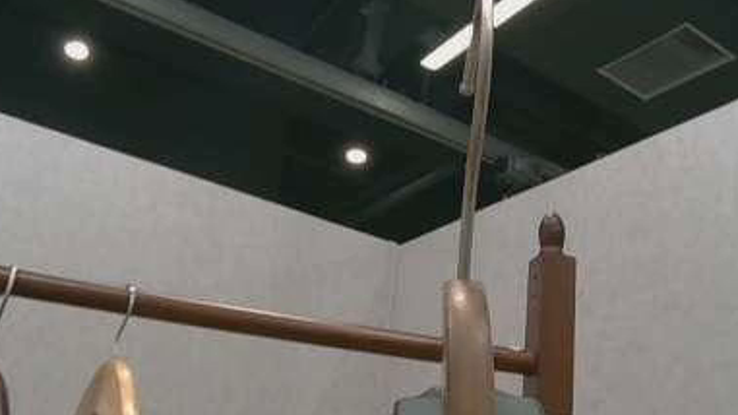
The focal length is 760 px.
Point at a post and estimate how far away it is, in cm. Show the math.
Location: (554, 270)
Opposite edges: (527, 315), (574, 316)
Size in pixels = √((574 - 527)² + (316 - 315)²) = 47 px
Real size ≈ 4.4 cm
Depth = focal length · real size / size in pixels = 760 · 4.4 / 47 = 71.1 cm
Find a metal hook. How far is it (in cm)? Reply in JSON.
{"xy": [12, 286], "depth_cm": 59.7}
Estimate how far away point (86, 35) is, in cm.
528.8
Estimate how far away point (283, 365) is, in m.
2.432
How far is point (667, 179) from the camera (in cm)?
177.5
